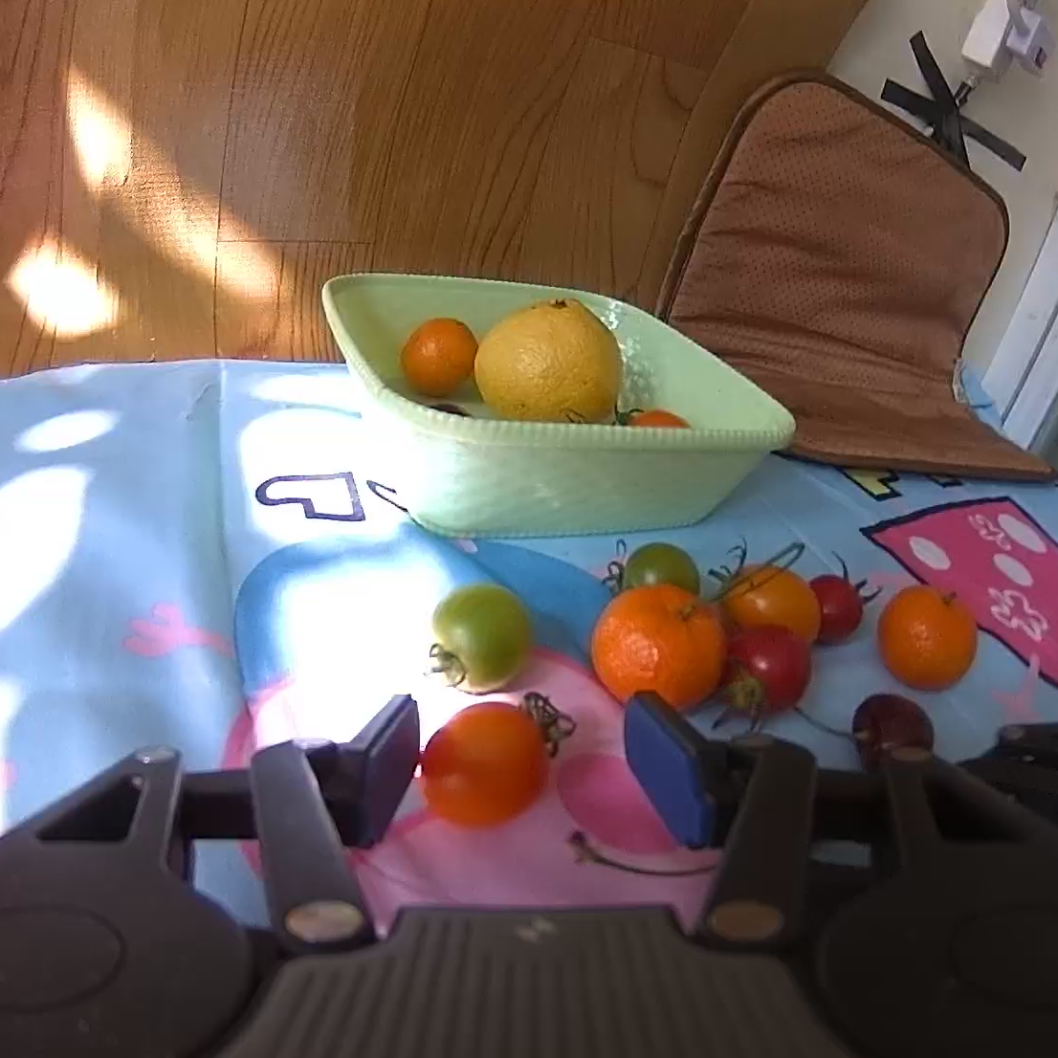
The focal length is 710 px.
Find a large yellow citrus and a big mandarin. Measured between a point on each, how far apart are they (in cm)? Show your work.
Large yellow citrus: pixel (548, 360), depth: about 29.7 cm
Big mandarin: pixel (657, 645), depth: about 19.3 cm
Gap in the image plane: about 11.0 cm
Depth gap = 29.7 - 19.3 = 10.4 cm
Total distance = sqrt(gap in the image plane^2 + depth gap^2) = sqrt(11.0^2 + 10.4^2) = 15.1 cm
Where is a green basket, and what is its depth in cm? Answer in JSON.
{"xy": [595, 479], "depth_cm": 24.5}
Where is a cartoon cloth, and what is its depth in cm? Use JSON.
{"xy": [38, 479], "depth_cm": 22.0}
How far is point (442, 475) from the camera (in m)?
0.23
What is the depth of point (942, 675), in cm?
23.0
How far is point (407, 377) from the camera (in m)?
0.33
